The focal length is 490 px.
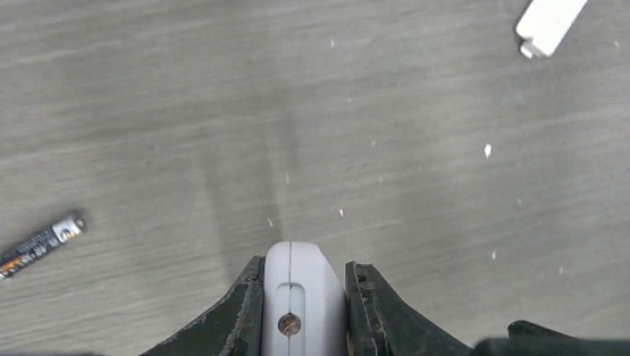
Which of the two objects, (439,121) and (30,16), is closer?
(30,16)

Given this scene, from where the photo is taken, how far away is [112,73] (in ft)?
0.649

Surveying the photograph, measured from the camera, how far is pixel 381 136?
0.759ft

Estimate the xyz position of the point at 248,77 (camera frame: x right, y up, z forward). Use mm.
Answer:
(-28, 42, 210)

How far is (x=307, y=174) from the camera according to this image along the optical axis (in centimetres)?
22.9

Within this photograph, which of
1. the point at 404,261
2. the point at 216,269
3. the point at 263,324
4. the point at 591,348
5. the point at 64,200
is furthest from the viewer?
the point at 404,261

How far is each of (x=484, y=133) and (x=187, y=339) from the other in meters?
0.196

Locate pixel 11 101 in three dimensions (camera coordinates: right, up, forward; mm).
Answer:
(-117, 29, 193)

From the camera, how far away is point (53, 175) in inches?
8.05

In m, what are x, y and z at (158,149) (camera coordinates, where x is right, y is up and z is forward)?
(-0.066, 0.012, 0.211)

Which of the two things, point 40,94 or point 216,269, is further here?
point 216,269

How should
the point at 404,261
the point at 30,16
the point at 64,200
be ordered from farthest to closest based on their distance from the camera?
1. the point at 404,261
2. the point at 64,200
3. the point at 30,16

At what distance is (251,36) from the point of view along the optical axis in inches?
8.08

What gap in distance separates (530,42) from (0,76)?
0.223 m

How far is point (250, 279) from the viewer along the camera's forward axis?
4.87 inches

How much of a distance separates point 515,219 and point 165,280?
185 mm

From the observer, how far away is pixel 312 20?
209mm

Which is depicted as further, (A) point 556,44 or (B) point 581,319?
(B) point 581,319

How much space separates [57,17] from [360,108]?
4.93 inches

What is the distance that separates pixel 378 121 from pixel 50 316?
17.6cm

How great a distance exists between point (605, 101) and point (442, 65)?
0.097m

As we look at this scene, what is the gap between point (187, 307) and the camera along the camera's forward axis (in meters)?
0.236

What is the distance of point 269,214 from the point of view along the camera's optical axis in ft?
0.757
